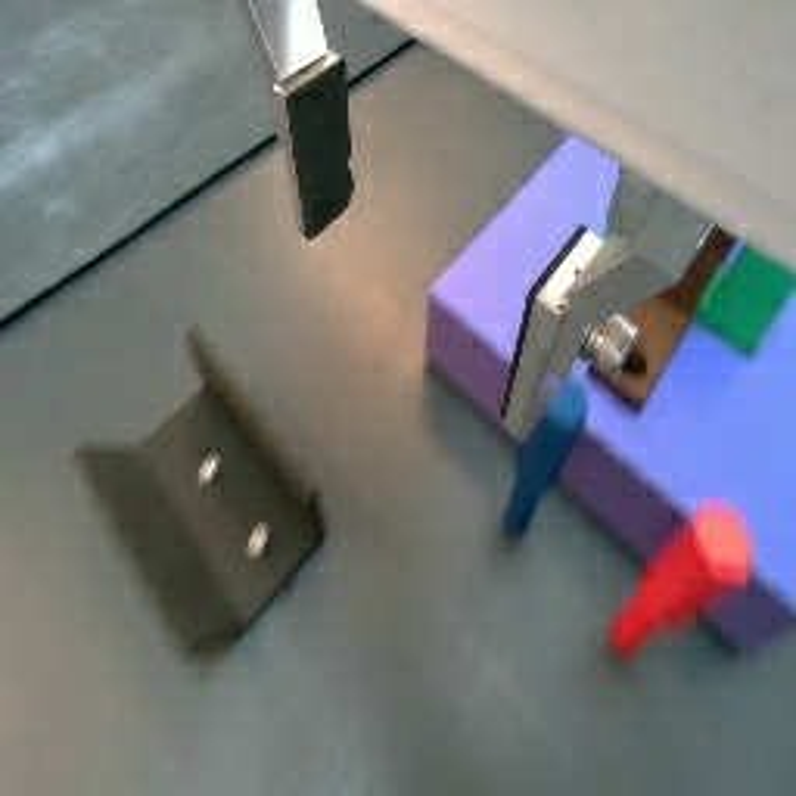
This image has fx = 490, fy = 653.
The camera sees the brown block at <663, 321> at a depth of 282 millimeters.
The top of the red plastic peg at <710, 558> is 99 millimeters above the work surface.
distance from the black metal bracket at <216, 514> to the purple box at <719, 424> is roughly 290 millimeters
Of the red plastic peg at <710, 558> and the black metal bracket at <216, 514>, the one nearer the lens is the red plastic peg.
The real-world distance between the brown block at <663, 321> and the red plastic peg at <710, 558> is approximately 133 millimeters.
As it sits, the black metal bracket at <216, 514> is 48 millimeters tall.
